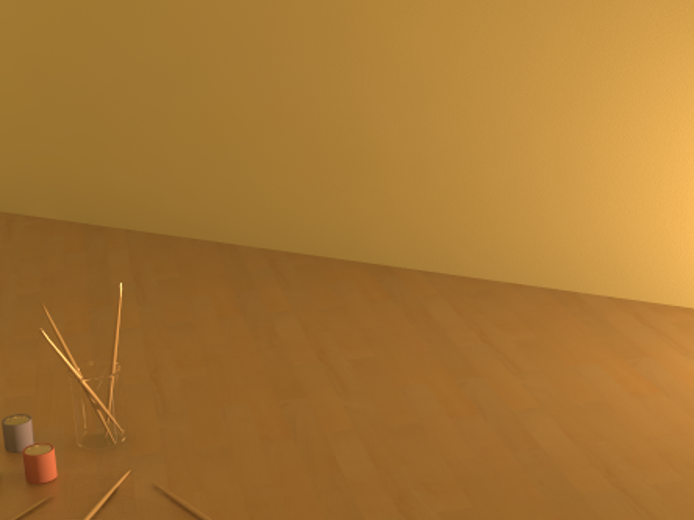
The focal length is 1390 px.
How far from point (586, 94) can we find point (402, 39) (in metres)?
0.54

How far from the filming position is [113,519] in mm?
2471

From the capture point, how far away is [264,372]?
314 centimetres

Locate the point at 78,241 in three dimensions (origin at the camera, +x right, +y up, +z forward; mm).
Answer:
(-845, 59, 4332)

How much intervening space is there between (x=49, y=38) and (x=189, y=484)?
2250 millimetres

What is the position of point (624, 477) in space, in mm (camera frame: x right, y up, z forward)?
(501, -393, 2549)

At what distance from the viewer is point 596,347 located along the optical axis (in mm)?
3198

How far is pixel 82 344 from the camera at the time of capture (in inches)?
133

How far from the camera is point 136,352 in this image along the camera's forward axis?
331 cm

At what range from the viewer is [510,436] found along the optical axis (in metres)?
2.74

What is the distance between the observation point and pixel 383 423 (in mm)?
2830

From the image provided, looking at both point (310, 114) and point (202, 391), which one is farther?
point (310, 114)

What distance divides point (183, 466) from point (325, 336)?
761mm

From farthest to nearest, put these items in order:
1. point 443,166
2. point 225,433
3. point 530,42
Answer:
point 443,166
point 530,42
point 225,433

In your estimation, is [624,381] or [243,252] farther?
[243,252]

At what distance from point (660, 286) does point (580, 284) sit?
21 centimetres

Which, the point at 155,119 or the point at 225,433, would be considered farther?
the point at 155,119

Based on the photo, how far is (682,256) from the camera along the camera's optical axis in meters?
3.41

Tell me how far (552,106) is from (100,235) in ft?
5.29

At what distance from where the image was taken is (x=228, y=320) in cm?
351

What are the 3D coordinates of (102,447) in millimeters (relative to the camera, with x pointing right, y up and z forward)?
(-489, -374, 2756)

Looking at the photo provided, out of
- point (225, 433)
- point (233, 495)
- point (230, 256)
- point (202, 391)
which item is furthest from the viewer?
point (230, 256)

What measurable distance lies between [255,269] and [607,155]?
1063 mm
